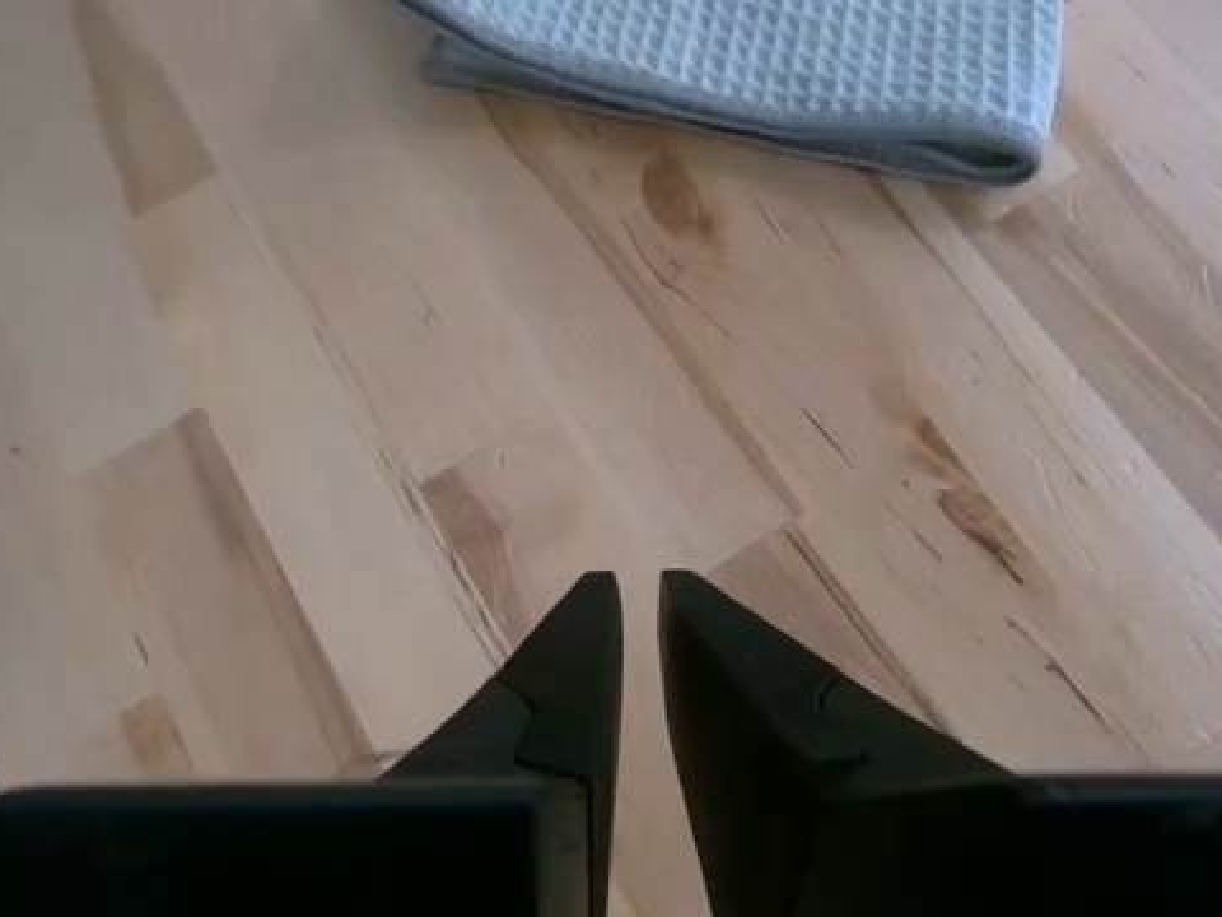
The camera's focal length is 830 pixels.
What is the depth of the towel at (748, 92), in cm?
24.3
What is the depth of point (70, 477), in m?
0.24
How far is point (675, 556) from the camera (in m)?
0.22
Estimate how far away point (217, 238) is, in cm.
26.2
